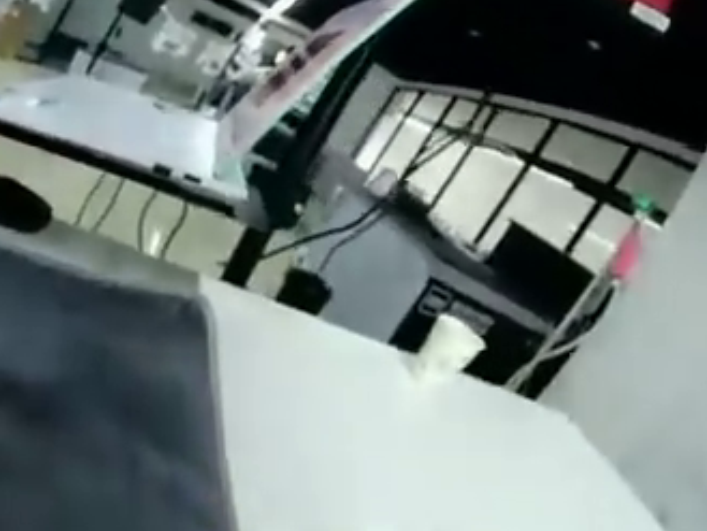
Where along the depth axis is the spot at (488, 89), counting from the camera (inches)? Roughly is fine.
203 inches.
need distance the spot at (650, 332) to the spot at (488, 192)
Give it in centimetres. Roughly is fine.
278 centimetres.
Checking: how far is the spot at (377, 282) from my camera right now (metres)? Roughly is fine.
2.31 metres.
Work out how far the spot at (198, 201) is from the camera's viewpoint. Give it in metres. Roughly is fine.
0.35 metres.
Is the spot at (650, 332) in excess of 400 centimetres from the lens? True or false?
False.
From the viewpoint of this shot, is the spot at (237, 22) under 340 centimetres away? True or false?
False.
